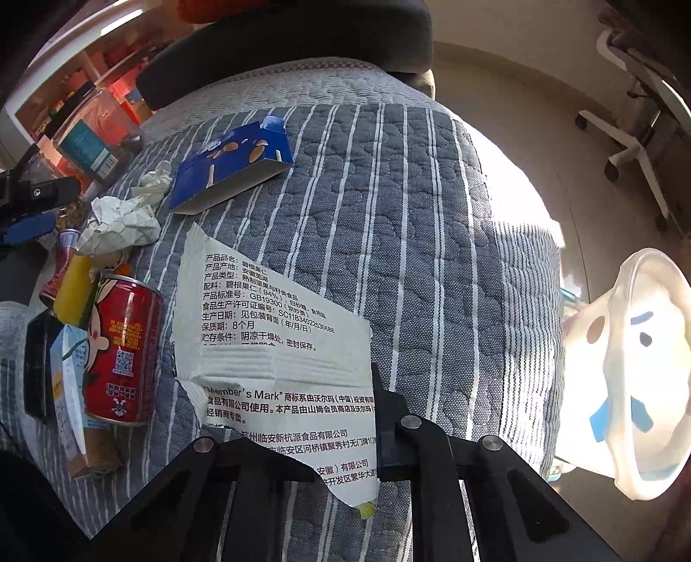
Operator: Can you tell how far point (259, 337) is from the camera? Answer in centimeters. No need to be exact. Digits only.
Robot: 6
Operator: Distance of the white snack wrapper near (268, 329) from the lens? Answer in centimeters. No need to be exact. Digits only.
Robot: 7
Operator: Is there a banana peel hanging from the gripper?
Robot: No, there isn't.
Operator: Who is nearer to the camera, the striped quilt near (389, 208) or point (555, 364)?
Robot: point (555, 364)
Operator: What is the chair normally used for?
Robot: Sitting on
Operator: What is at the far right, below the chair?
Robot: It is a white plastic bin or basket with holes and blue shapes on it.
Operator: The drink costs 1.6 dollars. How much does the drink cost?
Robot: The drink costs 1.6 dollars.
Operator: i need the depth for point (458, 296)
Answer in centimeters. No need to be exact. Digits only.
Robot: 13
